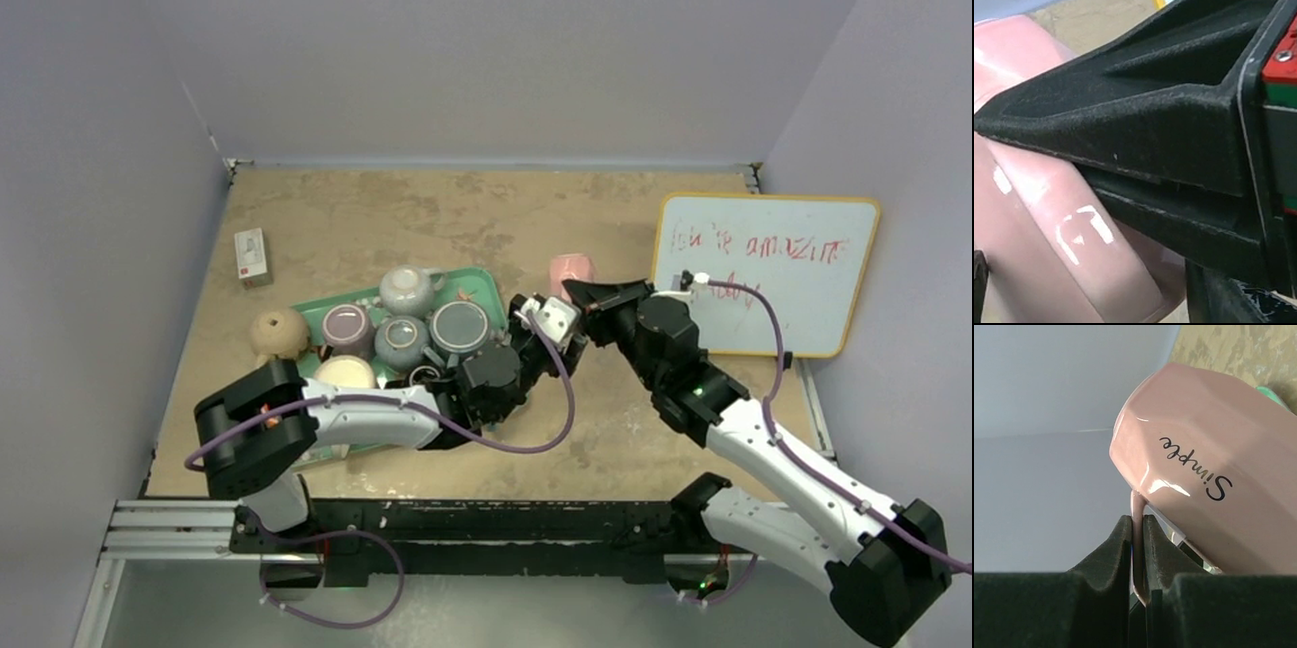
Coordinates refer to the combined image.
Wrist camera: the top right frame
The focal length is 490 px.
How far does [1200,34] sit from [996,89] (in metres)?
0.058

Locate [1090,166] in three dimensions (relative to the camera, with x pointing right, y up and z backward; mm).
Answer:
(-11, -1, -115)

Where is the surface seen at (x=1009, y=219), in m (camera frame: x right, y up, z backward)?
(-0.034, -0.015, -0.128)

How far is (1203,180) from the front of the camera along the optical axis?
0.088m

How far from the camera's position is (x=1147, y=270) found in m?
0.110

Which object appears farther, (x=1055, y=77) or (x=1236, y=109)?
(x=1055, y=77)

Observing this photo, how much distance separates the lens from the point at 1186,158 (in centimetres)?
8.6

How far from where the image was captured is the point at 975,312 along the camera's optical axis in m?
0.128

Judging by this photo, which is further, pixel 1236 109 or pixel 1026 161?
pixel 1026 161

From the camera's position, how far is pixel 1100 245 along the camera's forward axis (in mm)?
107

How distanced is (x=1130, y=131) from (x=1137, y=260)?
0.033 m

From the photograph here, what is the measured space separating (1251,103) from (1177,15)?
0.201ft

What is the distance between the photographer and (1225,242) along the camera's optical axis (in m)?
0.099

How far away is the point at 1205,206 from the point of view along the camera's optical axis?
10.1cm

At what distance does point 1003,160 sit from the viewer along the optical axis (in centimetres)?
12.0

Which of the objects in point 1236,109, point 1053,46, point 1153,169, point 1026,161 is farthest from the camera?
point 1053,46
